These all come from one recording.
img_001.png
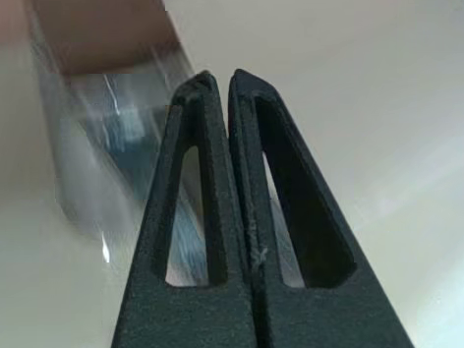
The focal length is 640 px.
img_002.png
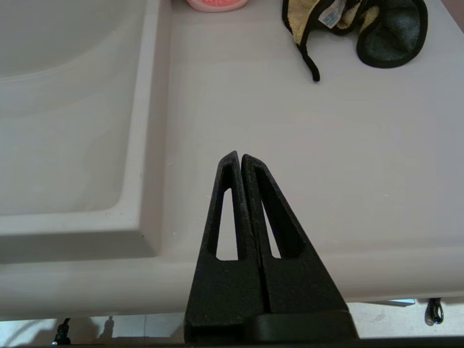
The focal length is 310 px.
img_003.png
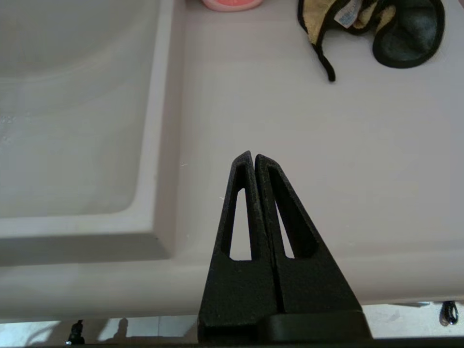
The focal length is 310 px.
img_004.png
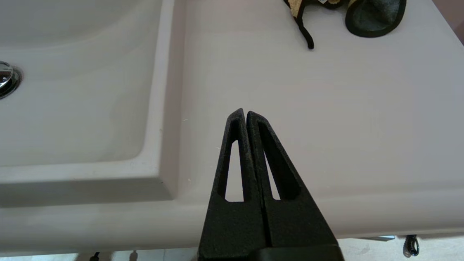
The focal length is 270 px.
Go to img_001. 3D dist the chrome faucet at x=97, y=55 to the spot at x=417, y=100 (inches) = 11
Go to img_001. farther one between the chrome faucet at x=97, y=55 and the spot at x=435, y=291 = spot at x=435, y=291
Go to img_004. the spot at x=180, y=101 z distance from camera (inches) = 11
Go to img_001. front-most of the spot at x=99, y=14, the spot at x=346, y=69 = spot at x=99, y=14
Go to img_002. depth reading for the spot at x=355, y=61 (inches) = 14
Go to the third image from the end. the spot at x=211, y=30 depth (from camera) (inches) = 15
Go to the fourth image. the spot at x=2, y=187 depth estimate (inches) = 8
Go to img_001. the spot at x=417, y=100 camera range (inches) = 16
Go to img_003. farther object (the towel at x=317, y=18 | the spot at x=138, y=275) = towel at x=317, y=18
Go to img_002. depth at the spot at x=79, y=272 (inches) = 9
